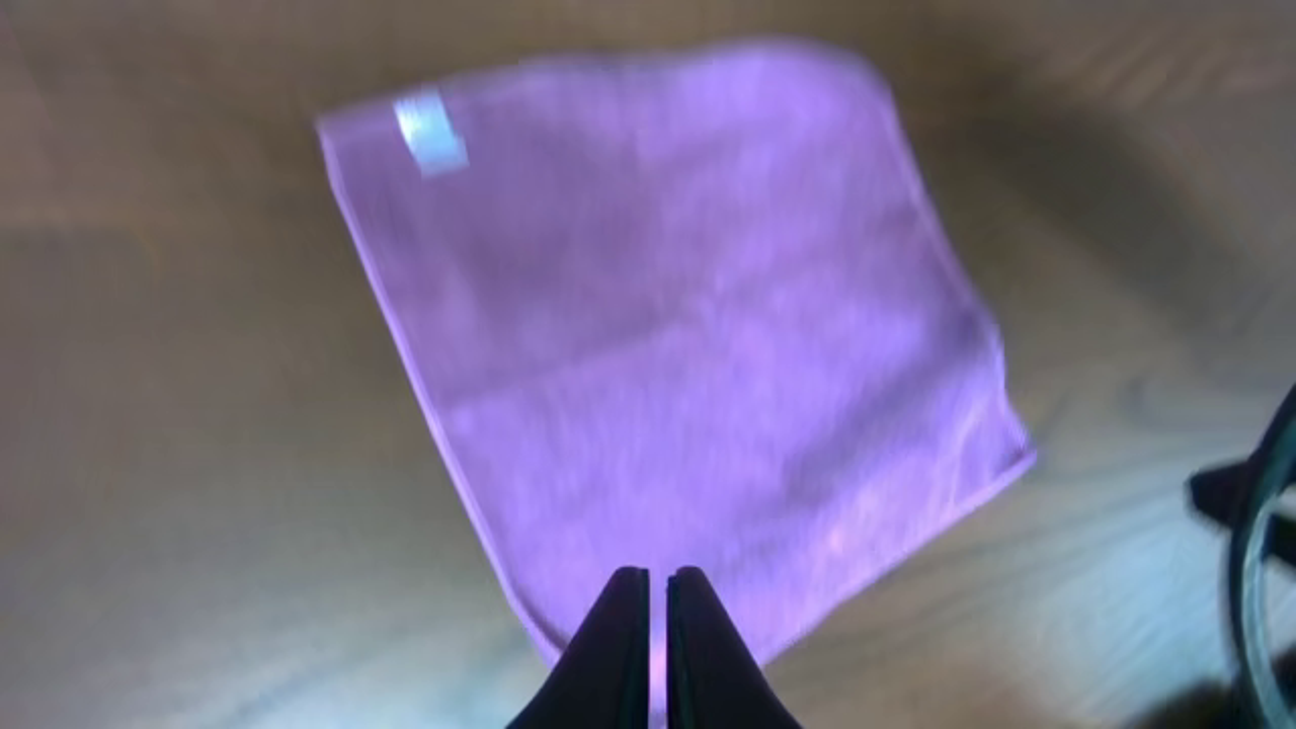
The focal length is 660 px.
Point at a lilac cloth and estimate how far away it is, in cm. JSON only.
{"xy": [691, 322], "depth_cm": 32.4}
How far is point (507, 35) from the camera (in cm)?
32.3
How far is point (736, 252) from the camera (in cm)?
33.8
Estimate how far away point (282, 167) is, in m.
0.279
